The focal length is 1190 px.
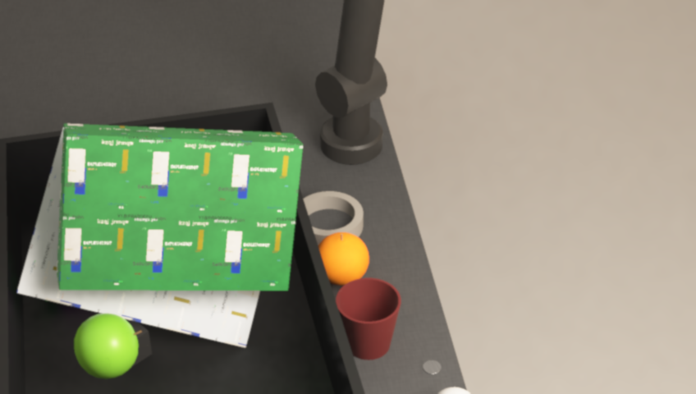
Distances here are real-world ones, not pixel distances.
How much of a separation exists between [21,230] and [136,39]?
53.2 centimetres

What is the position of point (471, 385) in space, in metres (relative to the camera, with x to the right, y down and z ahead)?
(0.251, 0.382, 2.409)

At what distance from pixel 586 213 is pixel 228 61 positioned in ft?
3.663

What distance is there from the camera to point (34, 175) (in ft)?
5.688

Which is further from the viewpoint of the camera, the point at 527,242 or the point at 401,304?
the point at 527,242

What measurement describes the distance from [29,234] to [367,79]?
1.778 feet

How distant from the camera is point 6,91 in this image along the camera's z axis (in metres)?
2.002

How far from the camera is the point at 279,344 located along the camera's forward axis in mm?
1543

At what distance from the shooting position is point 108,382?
1.492 m

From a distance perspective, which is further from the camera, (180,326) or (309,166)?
(309,166)

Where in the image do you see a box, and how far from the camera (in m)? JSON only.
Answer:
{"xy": [176, 208], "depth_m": 1.419}

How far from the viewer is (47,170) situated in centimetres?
173.3

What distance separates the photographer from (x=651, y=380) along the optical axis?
7.930ft

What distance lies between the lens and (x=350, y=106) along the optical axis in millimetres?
1765

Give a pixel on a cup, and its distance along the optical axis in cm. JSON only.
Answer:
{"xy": [368, 308], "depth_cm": 154.8}

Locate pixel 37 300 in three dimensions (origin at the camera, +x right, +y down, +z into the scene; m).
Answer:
(-0.421, 0.141, 1.607)

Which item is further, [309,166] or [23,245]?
[309,166]

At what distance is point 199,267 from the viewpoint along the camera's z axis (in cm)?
144.9

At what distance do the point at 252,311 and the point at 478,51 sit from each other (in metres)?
1.987
